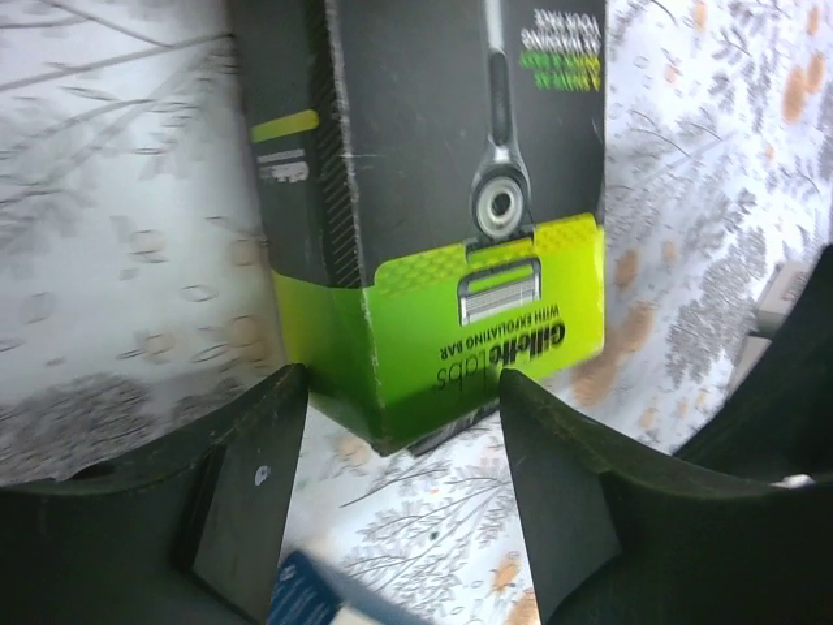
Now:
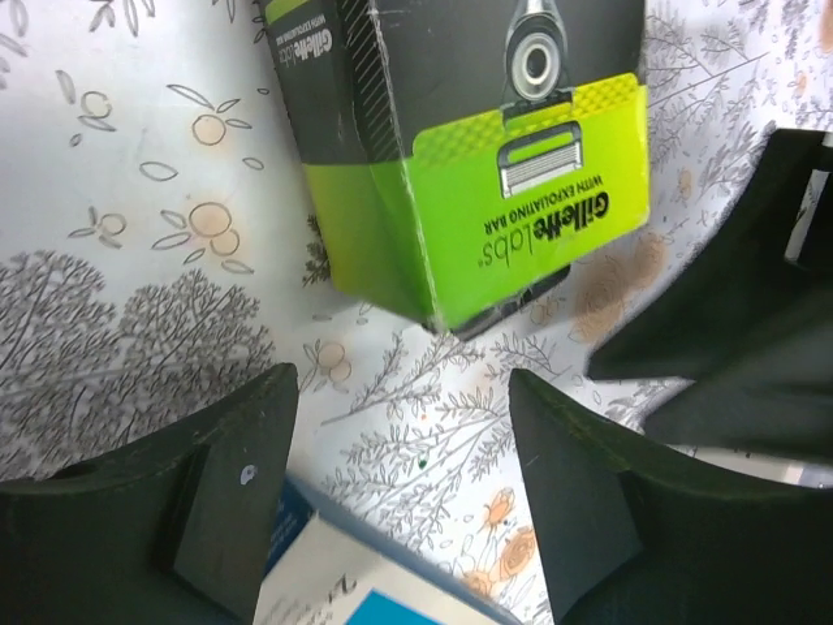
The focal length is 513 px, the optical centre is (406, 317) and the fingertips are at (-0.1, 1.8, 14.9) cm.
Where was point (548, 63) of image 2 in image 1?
[512, 204]
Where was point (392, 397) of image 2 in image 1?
[405, 476]
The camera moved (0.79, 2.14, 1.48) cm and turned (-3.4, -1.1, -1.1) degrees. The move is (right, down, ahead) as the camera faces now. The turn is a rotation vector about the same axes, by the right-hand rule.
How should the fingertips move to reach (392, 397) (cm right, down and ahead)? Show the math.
Match in image 1: (405, 476)
Lens distortion: small
With the camera's turn undone = (405, 476) rotated by (3.4, 1.1, 1.1) degrees = (412, 443)
Shift in y = 443 − 397 = 46 px
Pixels from centre = 443 − 317 = 126 px
Depth = (focal length × move down − pixels from centre × move ahead) ÷ shift = (513 × 2.14 − 126 × 1.48) ÷ 46 = (1097.82 − 186.48) ÷ 46 = 911.34 ÷ 46 = 19.8 cm
Right of the camera = (x − centre x) × depth ÷ focal length = (392 − 406) × 19.8 ÷ 513 = -0.5 cm
Down from the camera = (y − centre y) × depth ÷ focal length = (397 − 317) × 19.8 ÷ 513 = 3.1 cm
Offset = (right, down, depth) − fingertips = (-0.5, 3.1, 19.8) − (-0.1, 1.8, 14.9) = (-0.4, 1.3, 4.9) cm
Between the fingers? no
